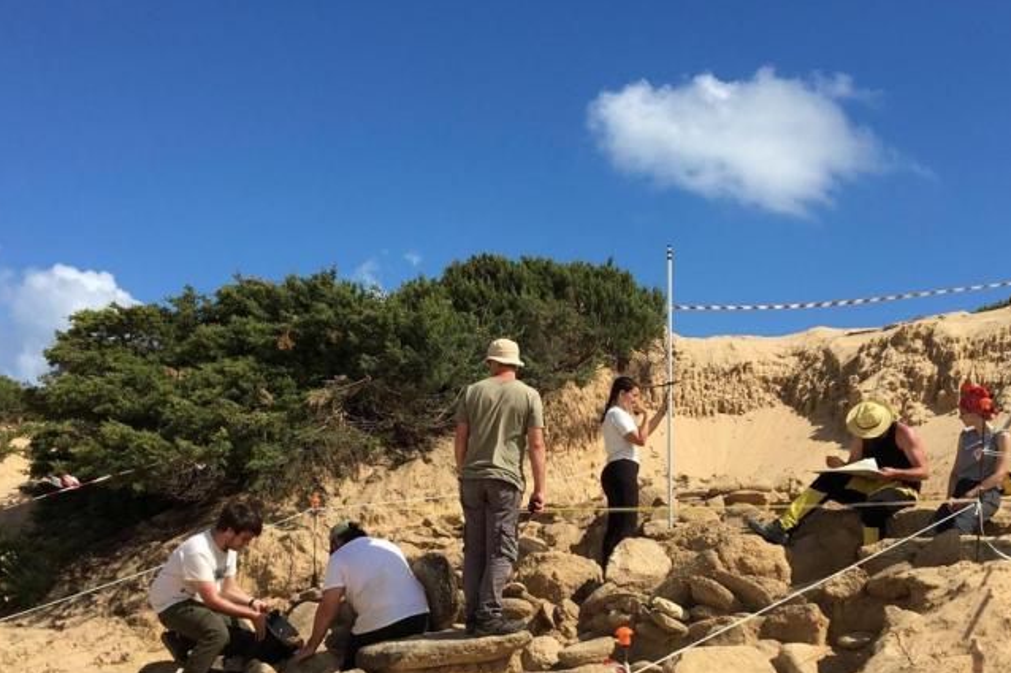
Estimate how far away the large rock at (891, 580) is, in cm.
518.4
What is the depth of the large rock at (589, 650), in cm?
566.0
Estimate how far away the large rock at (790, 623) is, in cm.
530.9
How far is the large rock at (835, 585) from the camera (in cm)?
544.9
